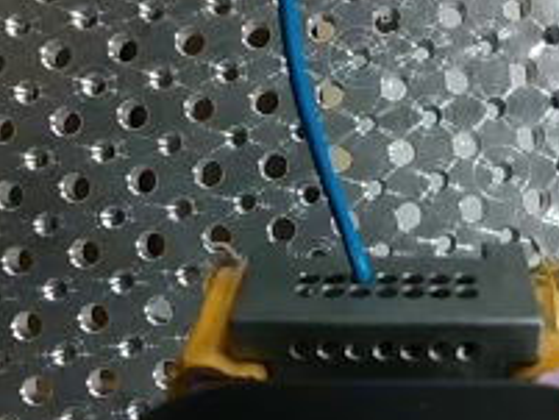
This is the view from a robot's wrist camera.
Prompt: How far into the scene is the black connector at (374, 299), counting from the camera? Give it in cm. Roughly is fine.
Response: I'd estimate 12 cm.

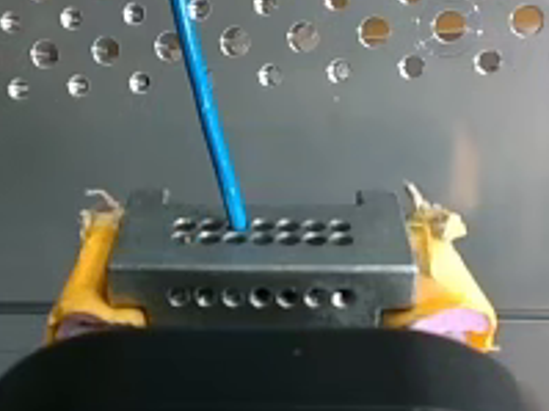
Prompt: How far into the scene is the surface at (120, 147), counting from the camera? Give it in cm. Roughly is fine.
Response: I'd estimate 25 cm.

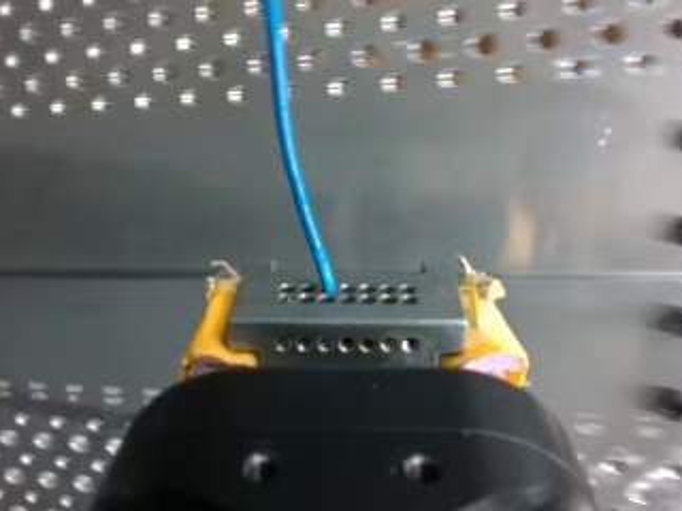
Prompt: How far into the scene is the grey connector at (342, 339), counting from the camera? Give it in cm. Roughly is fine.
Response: I'd estimate 12 cm.

